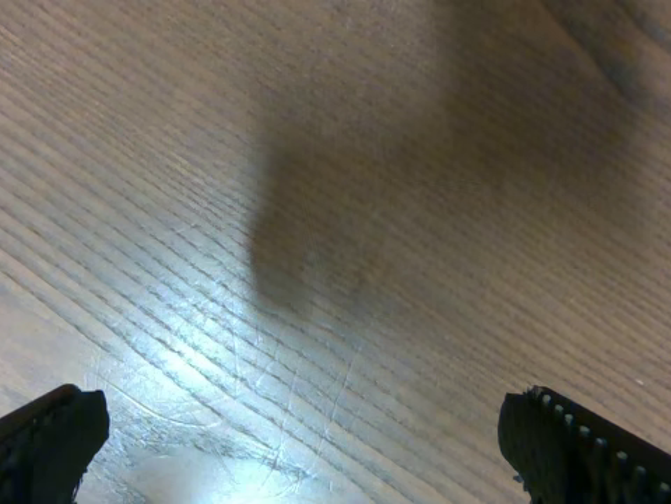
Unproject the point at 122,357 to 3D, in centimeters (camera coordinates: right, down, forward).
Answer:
(-8.4, 4.2, 17.4)

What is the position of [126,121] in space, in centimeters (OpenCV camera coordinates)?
(-7.8, -4.9, 16.3)

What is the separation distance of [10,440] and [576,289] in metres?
0.18

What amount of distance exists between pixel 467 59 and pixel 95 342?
0.18 meters

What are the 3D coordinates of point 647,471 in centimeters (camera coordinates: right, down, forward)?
(4.4, 3.1, 6.6)

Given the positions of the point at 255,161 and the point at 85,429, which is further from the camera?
the point at 255,161

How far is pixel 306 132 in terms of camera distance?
0.17m

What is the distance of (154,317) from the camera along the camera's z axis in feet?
0.56

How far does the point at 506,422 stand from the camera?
9.6cm

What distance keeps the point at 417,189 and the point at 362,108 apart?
1.40 inches

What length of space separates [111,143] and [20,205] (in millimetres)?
44

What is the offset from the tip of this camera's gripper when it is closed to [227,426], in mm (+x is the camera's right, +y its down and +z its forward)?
(-36, 35, 83)

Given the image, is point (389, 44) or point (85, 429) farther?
point (389, 44)

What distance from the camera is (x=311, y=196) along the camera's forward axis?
168 mm

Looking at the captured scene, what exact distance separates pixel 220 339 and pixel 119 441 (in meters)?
0.06

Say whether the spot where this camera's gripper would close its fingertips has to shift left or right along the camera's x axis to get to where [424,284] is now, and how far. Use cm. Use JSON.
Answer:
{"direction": "right", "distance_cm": 4.0}

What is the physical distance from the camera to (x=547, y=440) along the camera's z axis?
81mm

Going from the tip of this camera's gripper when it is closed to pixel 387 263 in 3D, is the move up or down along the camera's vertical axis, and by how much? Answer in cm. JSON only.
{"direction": "up", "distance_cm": 2.9}

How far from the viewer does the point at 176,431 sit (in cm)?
17.8

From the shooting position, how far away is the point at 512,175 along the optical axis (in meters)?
0.17

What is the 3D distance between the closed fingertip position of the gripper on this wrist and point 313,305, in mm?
79

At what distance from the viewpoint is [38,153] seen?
0.16 metres

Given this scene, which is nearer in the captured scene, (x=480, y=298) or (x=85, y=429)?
(x=85, y=429)

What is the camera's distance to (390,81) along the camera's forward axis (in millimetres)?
165

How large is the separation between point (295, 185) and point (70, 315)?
0.10m
